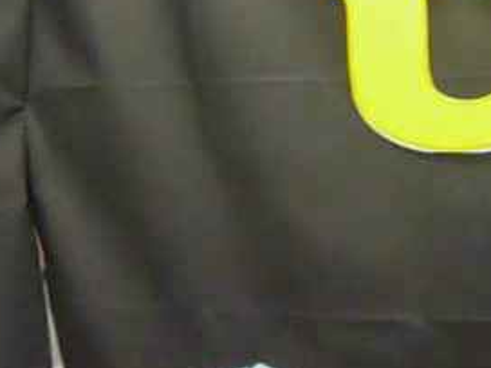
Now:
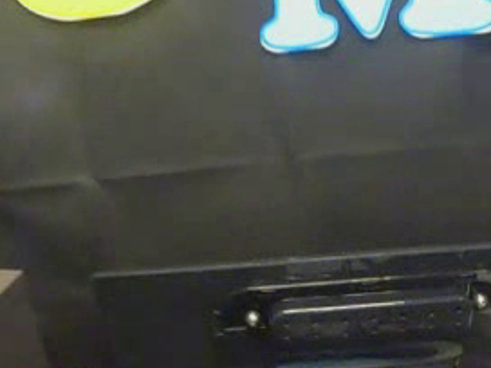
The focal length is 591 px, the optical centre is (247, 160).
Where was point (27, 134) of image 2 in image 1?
[364, 266]
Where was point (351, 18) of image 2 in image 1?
out of view
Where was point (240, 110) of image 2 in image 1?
out of view
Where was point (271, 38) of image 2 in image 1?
out of view
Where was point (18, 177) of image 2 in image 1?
[346, 308]
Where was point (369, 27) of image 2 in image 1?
out of view
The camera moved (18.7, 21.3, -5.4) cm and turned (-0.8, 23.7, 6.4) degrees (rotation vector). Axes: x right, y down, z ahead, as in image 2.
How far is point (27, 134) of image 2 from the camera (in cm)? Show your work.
Same point in image 1: (364, 266)
Lens distortion: too large to triangulate
Depth by eye ≈ 89.4 cm
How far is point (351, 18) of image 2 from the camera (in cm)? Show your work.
Same point in image 1: out of view, so can't triangulate
Depth by eye ≈ 84.7 cm
